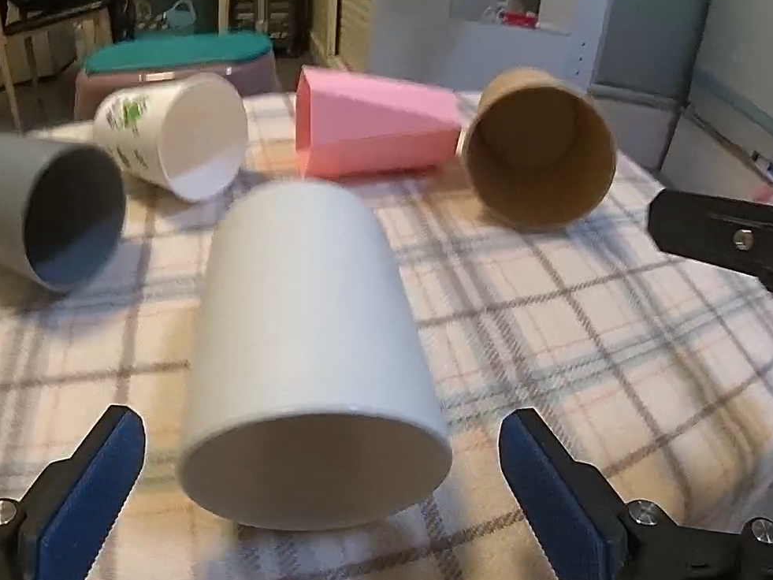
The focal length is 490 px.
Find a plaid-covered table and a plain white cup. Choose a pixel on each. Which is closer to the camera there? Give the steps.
Plaid-covered table: at (576, 340), depth ≈ 19.9 cm
Plain white cup: at (312, 356), depth ≈ 10.2 cm
Compare the depths: 10.2 < 19.9
Closer: plain white cup
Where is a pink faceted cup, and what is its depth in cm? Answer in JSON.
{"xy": [379, 128], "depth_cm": 26.8}
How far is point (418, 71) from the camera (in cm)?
117.2
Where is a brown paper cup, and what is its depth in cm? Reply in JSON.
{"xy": [544, 151], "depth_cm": 30.1}
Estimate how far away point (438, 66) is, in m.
1.17
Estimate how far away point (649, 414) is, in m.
0.17
